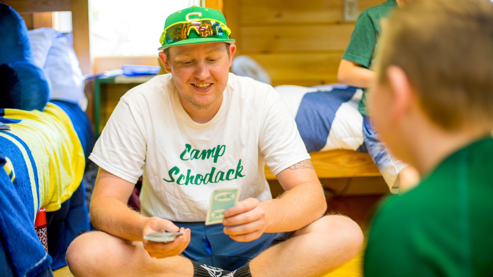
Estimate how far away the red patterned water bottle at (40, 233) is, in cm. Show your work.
Edges: (44, 208), (46, 252)
Actual span ≈ 15.5 cm
Apparent span = sqrt((46 - 44)^2 + (252 - 208)^2) = 44 px
Focal length ≈ 380 px
Depth = focal length * actual span / apparent span = 380 * 15.5 / 44 = 133.9 cm
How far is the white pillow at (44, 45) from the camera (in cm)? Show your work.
Edges: (42, 27), (42, 68)
Actual span ≈ 23.1 cm
Apparent span = 68 - 27 = 41 px
Depth = focal length * actual span / apparent span = 380 * 23.1 / 41 = 214.1 cm
